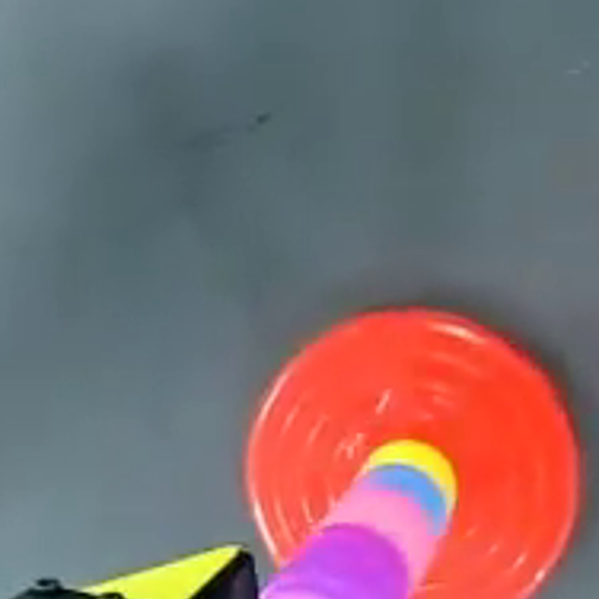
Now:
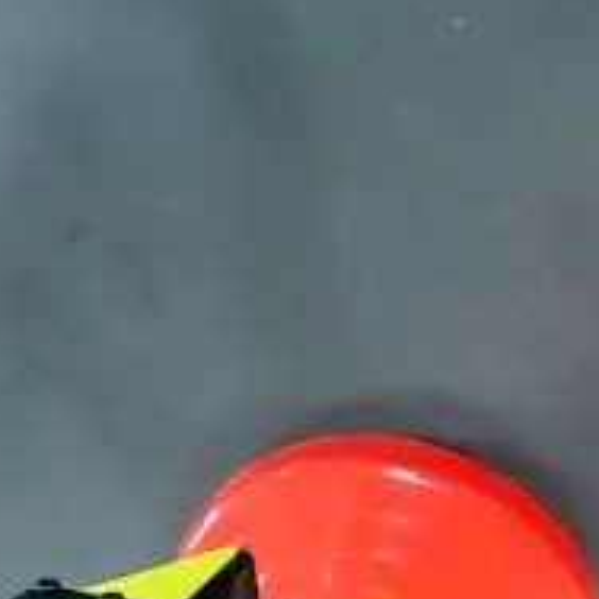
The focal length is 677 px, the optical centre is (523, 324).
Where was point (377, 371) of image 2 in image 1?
[473, 269]
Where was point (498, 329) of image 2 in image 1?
[560, 263]
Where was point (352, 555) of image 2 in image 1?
[429, 382]
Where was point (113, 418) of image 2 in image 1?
[252, 255]
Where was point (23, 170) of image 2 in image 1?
[228, 54]
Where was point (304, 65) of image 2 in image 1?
[477, 59]
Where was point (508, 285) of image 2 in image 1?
[574, 237]
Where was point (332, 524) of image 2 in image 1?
[423, 357]
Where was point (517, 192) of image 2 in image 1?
[594, 183]
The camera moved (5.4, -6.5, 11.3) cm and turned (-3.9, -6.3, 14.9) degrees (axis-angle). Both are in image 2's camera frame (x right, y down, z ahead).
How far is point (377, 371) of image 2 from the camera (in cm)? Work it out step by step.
Same point in image 1: (473, 269)
Lens distortion: small
With the camera's turn undone = (473, 269) rotated by (3.9, 6.3, -14.9) degrees = (528, 228)
Shift in x = 528 - 377 = 151 px
Pixels from centre = 528 - 523 = 5 px
Depth = (focal length * move right - pixels from centre * move ahead) / shift = (677 * 5.4 - 5 * 11.3) / 151 = (3655.8 - 56.5) / 151 = 3599.3 / 151 = 23.8 cm
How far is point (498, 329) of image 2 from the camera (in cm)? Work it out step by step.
Same point in image 1: (560, 263)
Lens distortion: small
With the camera's turn undone = (560, 263) rotated by (3.9, 6.3, -14.9) degrees = (612, 198)
Shift in y = 198 - 329 = -131 px
Pixels from centre = 198 - 324 = -126 px
Depth = (focal length * move down - pixels from centre * move ahead) / shift = (677 * (-6.5) - (-126) * 11.3) / (-131) = (-4400.5 - (-1423.8)) / (-131) = -2976.7 / (-131) = 22.7 cm
